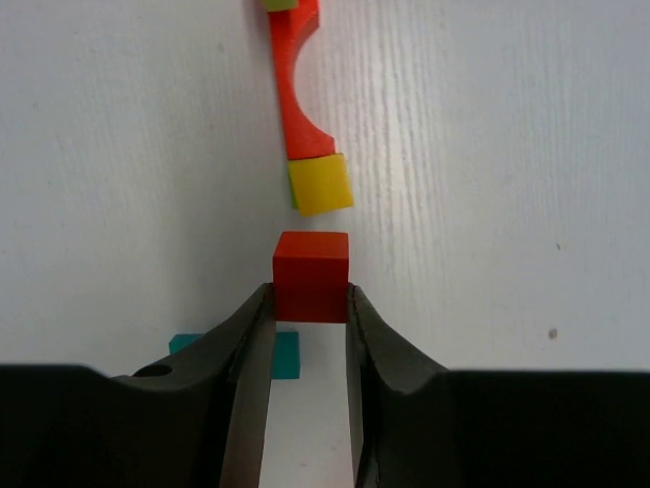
- depth from camera for the spot at pixel column 333, row 372
Use mm.
= 261
- The spot at pixel column 112, row 119 is how far from the camera, in mm?
= 229
- Looking at this photo, would you say the spot at pixel column 361, row 370 is nearer to the camera than the spot at pixel column 577, row 187? Write 1 for yes and 0 for no.
= 1
